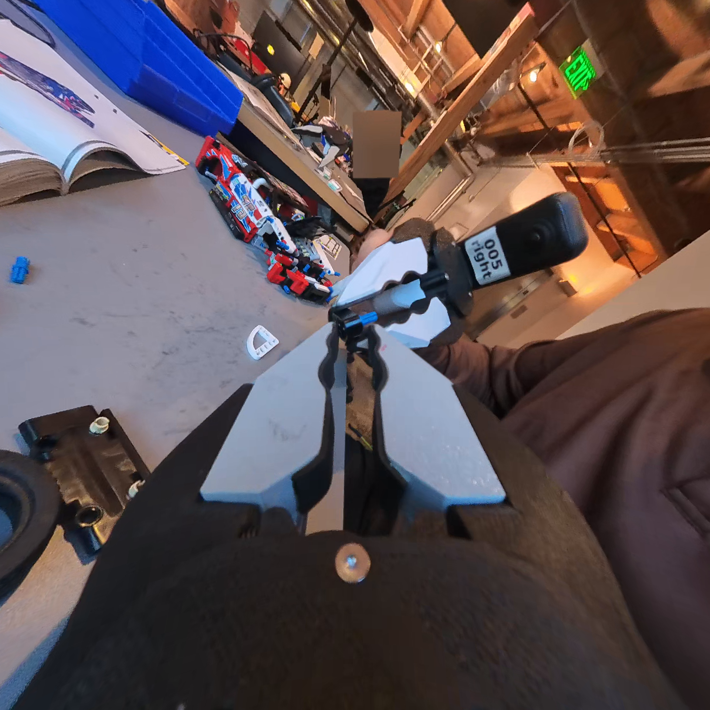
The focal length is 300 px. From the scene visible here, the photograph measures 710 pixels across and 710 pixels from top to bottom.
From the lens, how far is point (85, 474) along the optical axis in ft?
0.373

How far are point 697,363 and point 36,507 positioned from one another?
0.418m

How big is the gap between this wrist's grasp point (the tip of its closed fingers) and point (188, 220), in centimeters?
27.1

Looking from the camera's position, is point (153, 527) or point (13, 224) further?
point (13, 224)

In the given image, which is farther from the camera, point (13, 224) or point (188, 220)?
point (188, 220)

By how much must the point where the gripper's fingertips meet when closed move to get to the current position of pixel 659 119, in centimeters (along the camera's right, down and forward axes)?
(320.3, -246.7, 298.4)

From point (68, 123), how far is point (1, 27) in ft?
0.851

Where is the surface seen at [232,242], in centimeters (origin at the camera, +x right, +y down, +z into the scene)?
(-14.5, -13.3, 35.3)

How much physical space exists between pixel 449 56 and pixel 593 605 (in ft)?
22.554

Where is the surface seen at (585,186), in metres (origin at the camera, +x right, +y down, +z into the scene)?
(3.496, -2.559, 4.516)

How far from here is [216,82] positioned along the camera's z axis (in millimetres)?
578

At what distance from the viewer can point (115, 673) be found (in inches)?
1.54

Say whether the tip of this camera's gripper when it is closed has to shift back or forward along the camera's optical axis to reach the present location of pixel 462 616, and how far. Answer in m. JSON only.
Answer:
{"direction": "back", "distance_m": 0.108}

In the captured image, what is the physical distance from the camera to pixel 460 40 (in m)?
4.357

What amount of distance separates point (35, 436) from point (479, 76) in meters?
4.502

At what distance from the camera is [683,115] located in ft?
9.751

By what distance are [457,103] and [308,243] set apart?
4.048 m

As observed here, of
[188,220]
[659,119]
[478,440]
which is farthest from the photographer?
[659,119]

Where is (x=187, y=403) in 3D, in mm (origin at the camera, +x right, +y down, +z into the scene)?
(-97, 28, 172)

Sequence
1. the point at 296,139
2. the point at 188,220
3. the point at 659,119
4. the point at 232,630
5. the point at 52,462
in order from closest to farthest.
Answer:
the point at 232,630
the point at 52,462
the point at 188,220
the point at 296,139
the point at 659,119

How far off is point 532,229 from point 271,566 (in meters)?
0.240

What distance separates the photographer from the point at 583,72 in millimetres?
3046

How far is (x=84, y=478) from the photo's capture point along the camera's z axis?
0.113 metres

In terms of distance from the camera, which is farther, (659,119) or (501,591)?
(659,119)

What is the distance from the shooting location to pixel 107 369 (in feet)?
0.504

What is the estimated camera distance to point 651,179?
3.412 m

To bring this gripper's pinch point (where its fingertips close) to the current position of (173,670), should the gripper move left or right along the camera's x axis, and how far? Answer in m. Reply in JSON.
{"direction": "left", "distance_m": 0.024}
